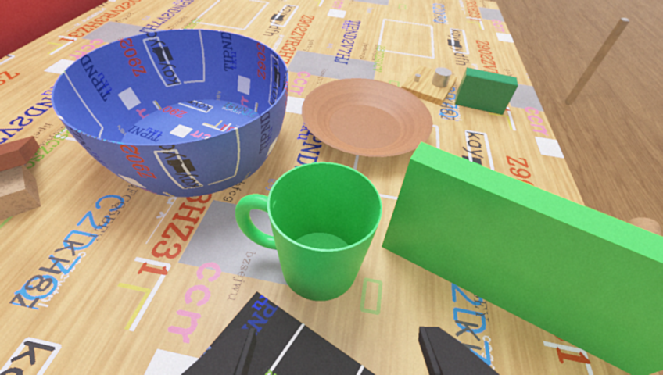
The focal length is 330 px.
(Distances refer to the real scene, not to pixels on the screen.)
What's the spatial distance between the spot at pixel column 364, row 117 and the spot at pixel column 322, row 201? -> 17.6cm.
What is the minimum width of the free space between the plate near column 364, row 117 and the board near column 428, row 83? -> 3.0cm.
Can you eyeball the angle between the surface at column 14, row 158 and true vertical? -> 26 degrees.
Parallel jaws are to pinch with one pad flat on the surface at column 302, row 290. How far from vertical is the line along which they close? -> 85 degrees.
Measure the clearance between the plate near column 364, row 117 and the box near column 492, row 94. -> 6.3cm.
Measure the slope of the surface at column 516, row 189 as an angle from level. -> 0 degrees.
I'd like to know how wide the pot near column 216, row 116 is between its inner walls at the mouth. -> 18.9cm.
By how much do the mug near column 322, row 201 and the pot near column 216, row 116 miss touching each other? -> 4.9cm.
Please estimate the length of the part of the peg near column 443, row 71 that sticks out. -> 1.8cm.
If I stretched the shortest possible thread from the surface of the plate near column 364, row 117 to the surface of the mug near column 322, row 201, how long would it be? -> 8.2cm.
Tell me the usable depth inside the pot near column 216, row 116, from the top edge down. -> 7.5cm.
